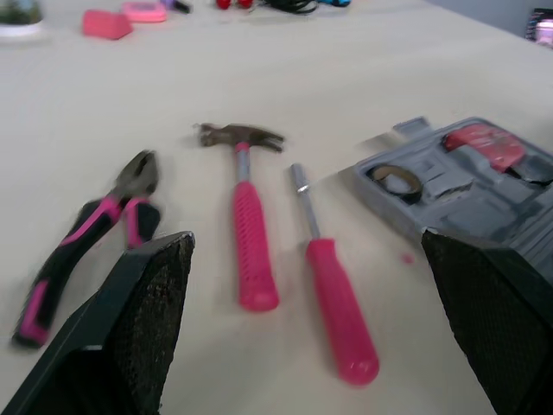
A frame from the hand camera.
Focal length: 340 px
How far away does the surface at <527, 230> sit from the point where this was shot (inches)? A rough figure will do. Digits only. 9
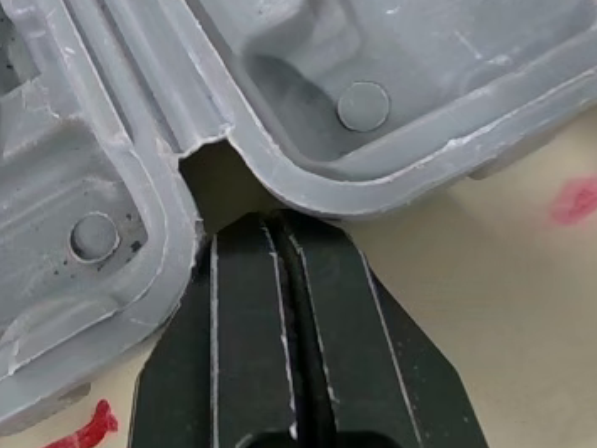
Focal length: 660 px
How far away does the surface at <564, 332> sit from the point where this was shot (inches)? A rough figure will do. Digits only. 4
